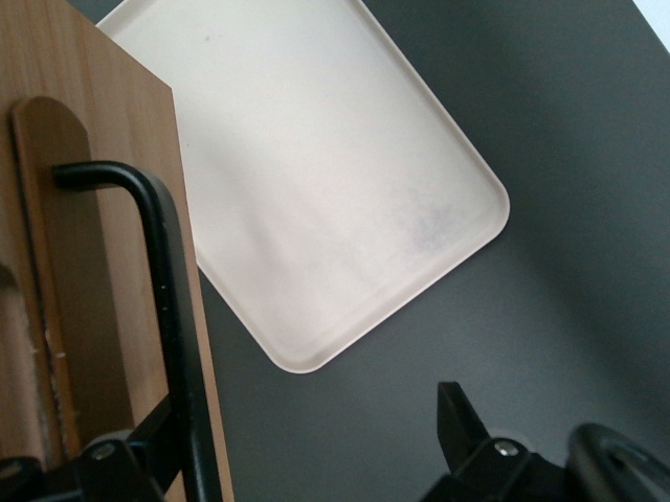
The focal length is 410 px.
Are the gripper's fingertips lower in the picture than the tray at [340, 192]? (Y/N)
Y
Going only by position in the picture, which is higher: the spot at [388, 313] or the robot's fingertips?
the spot at [388, 313]
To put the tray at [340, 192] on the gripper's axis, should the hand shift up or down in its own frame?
up
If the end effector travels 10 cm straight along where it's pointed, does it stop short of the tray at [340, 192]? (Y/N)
Y
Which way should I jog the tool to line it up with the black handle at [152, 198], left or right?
left
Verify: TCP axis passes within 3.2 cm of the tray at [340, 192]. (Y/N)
N
